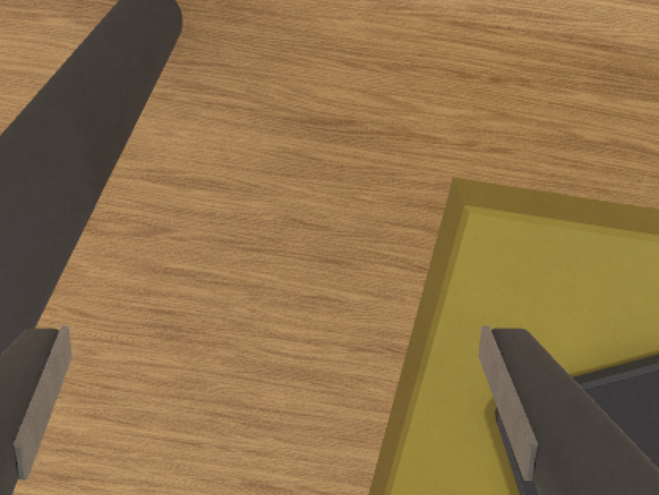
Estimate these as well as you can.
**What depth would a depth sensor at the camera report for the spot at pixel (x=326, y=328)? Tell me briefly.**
Close to 138 cm.

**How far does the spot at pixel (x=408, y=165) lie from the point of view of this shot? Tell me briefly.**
Close to 127 cm.

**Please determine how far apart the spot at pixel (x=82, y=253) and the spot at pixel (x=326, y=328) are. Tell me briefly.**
The distance is about 39 cm.

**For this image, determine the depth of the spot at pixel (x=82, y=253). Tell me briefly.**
Roughly 131 cm from the viewpoint.

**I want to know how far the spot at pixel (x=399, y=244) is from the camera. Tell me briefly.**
The spot at pixel (x=399, y=244) sits about 132 cm away.

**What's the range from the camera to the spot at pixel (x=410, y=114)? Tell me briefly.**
Around 123 cm.

